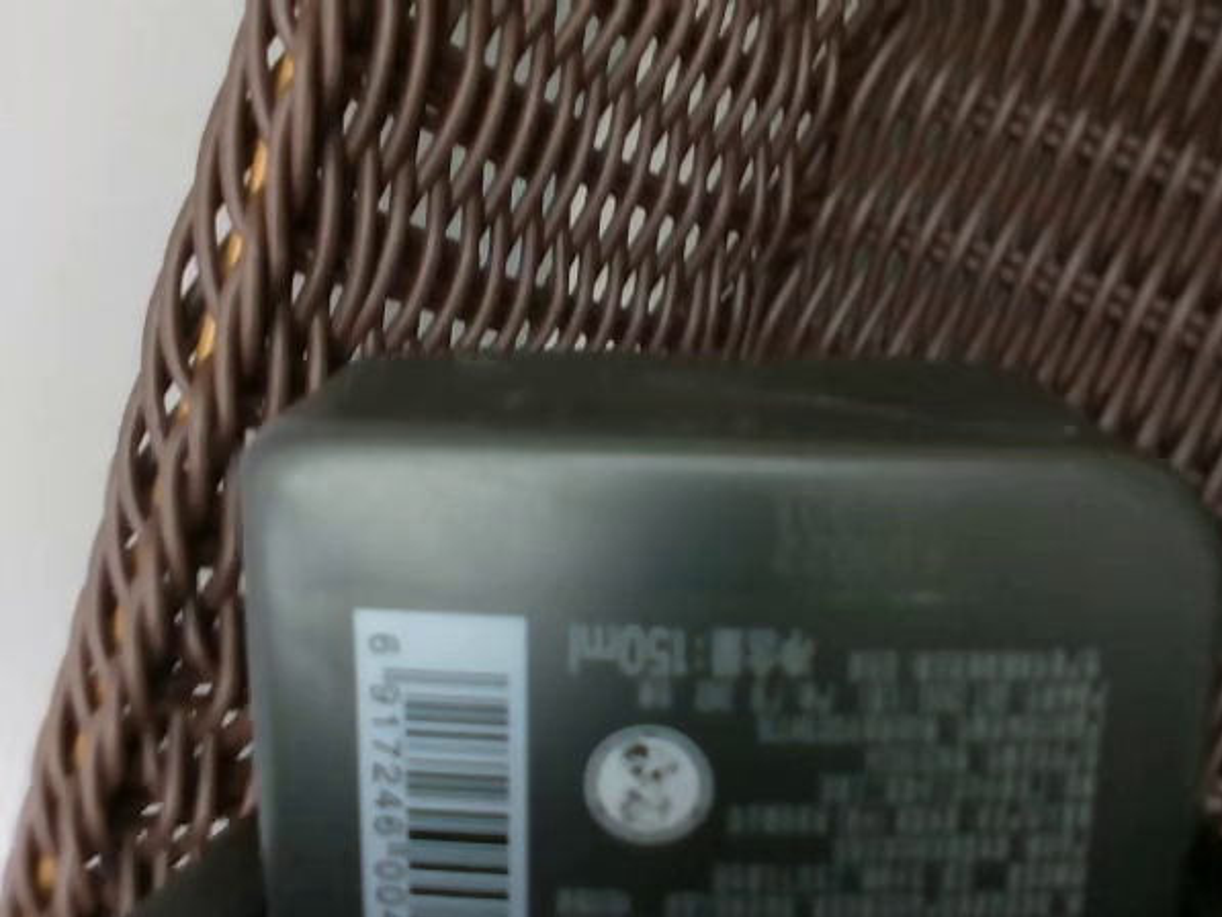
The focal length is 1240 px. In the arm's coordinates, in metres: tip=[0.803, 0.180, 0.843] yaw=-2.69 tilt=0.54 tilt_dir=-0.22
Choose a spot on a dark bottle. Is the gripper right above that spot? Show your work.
Dark bottle: pixel (717, 699)
Spot straight below the gripper: (699, 802)
Error right in the image ≈ 0.019 m
Error up in the image ≈ 0.022 m
Image right, in the arm's axes = (cos(yaw), sin(yaw)) = (cos(-2.69), sin(-2.69)) = (-0.900, -0.436)
Image up, in the arm's axes = (-sin(yaw), cos(yaw)) = (0.436, -0.900)
Move = error right × image right + error up × image up = 0.019 × (-0.900, -0.436) + 0.022 × (0.436, -0.900) = (-0.008, -0.028) m
New position = tip + move = (0.803, 0.180) + (-0.008, -0.028) = (0.795, 0.152) m
Length of the move = √((-0.008)² + (-0.028)²) = 0.029 m
Lined up (within 0.02 m)? 0.029 ≥ 0.02, so no
